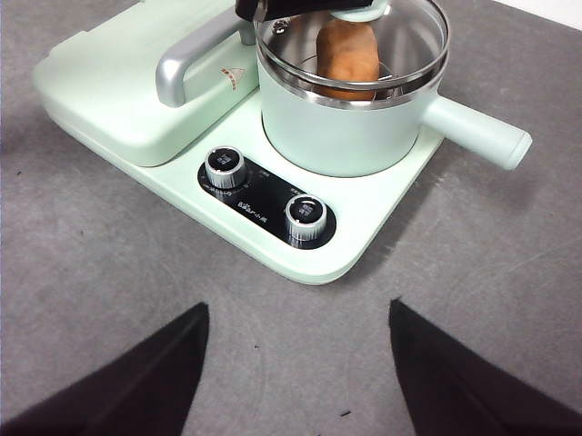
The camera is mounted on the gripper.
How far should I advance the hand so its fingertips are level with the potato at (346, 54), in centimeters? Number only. 25
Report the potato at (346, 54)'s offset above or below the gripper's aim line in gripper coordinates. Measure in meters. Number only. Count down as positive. -0.07
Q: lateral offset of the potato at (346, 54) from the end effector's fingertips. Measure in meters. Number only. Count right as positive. 0.04
